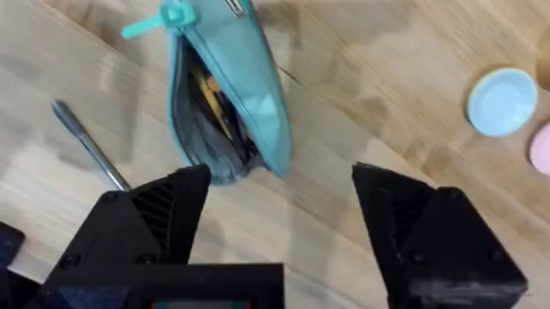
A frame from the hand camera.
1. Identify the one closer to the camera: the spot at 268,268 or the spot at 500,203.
the spot at 268,268
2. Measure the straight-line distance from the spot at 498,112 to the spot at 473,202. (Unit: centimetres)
13.1 centimetres
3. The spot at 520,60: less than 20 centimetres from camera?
no
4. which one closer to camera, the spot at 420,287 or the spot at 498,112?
the spot at 420,287
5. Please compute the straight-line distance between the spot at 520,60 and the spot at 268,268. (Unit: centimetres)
41.2 centimetres
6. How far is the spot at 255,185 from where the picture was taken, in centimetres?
41.2 centimetres
